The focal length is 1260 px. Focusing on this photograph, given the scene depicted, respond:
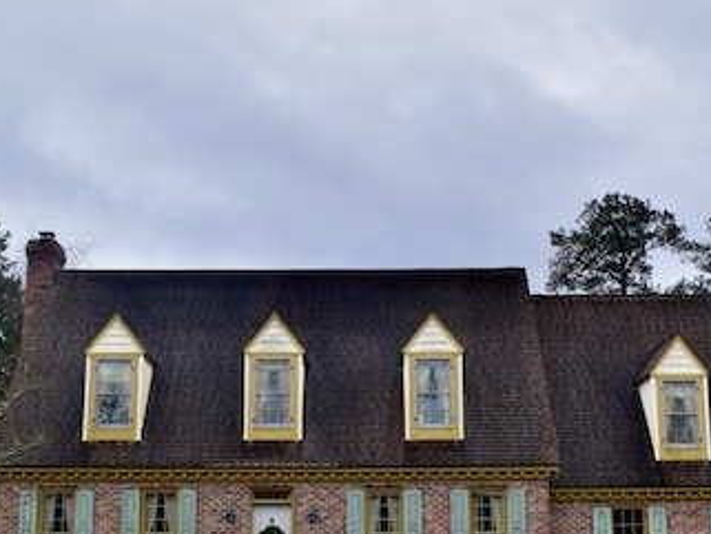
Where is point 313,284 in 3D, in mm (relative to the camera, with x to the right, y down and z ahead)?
(-979, 417, 29412)

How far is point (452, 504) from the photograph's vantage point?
25.2m

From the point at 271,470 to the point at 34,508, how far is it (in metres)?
4.81

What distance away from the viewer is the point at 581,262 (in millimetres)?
45651

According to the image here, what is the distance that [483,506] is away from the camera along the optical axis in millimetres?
25452

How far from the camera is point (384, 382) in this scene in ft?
88.8

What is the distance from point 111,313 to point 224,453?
492cm

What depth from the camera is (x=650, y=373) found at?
26907 mm

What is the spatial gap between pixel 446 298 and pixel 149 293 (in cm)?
686

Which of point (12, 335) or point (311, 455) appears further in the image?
point (12, 335)

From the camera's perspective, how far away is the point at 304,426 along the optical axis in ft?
85.7

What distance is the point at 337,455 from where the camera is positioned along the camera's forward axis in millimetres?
25561

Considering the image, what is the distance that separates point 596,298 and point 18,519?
14116 mm

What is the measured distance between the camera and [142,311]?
1133 inches

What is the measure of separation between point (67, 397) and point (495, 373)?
9123 millimetres

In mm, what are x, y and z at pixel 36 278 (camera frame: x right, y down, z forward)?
(-7387, 262, 29346)

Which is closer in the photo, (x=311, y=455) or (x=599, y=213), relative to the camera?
(x=311, y=455)

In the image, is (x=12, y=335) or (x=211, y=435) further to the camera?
(x=12, y=335)

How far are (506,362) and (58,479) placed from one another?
972 centimetres

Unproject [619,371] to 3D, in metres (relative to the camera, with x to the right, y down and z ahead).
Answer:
(5.96, 2.35, 28.32)

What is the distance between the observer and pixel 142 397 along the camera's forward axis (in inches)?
1037
